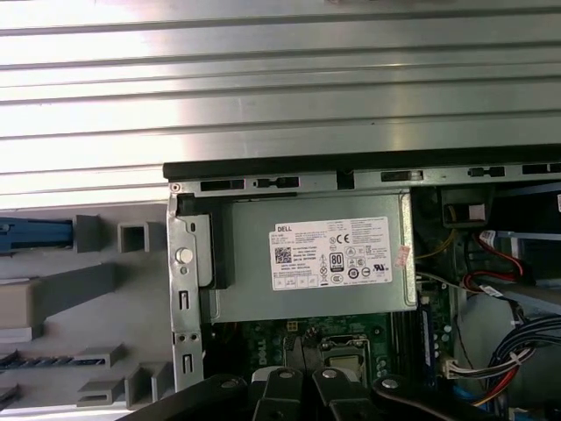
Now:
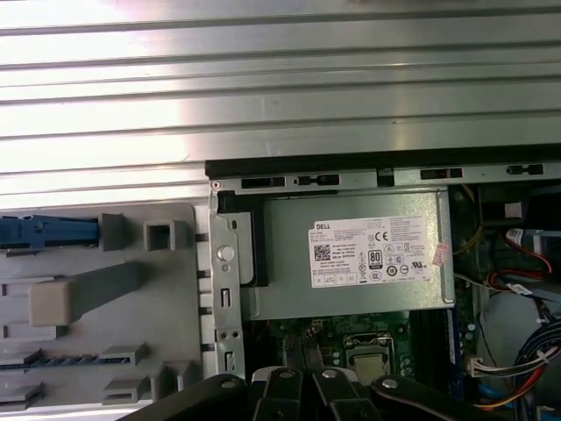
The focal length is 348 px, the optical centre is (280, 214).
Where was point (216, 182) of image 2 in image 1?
[176, 185]
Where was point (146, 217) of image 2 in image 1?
[122, 218]
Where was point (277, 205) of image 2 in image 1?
[238, 208]
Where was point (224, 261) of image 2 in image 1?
[183, 264]
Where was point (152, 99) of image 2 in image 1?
[129, 100]
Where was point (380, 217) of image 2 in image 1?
[342, 220]
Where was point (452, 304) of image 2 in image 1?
[415, 307]
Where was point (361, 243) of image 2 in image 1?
[322, 245]
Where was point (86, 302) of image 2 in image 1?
[52, 304]
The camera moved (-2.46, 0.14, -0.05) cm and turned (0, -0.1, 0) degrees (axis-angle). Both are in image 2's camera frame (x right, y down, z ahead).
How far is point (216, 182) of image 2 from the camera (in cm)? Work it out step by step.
Same point in image 1: (176, 185)
Lens distortion: small
Without the rotation = (176, 185) rotated by (0, 0.1, 0) degrees = (177, 185)
Shift in x = 177 - 216 = -39 px
Pixels from centre = 177 - 280 = -103 px
Depth = (focal length × move right - pixels from centre × move ahead) / shift = (348 × (-2.46) - (-103) × (-0.05)) / (-39) = (-856.08 - 5.15) / (-39) = -861.23 / (-39) = 22.1 cm
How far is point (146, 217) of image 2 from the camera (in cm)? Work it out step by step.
Same point in image 1: (122, 218)
Lens distortion: small
Without the rotation = (122, 218) rotated by (0, 0.1, 0) degrees = (123, 218)
Shift in x = 123 - 146 = -23 px
Pixels from centre = 123 - 280 = -157 px
Depth = (focal length × move right - pixels from centre × move ahead) / shift = (348 × (-2.46) - (-157) × (-0.05)) / (-23) = (-856.08 - 7.85) / (-23) = -863.93 / (-23) = 37.6 cm
